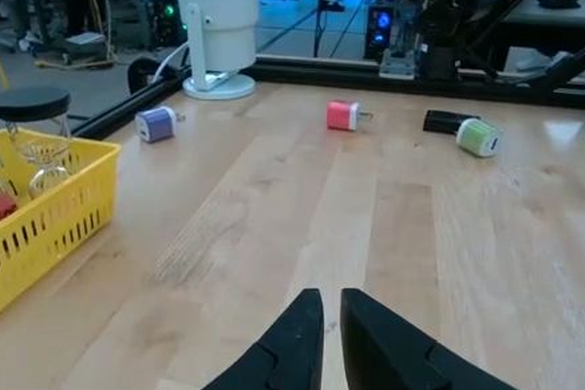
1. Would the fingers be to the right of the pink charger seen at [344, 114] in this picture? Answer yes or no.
no
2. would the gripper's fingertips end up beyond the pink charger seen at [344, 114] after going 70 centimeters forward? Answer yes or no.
yes
